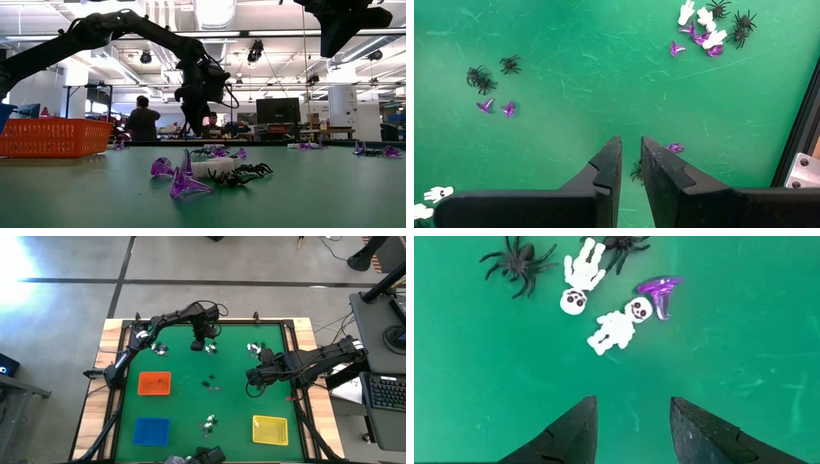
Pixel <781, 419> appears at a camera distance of 0.174 m.
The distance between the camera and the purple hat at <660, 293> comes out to 0.141 m.
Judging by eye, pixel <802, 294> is 0.162 m from the camera.
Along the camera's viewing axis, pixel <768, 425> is 0.173 m out.
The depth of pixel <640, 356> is 0.147 m.
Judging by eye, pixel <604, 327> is 0.135 m from the camera.
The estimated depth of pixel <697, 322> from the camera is 0.151 m.
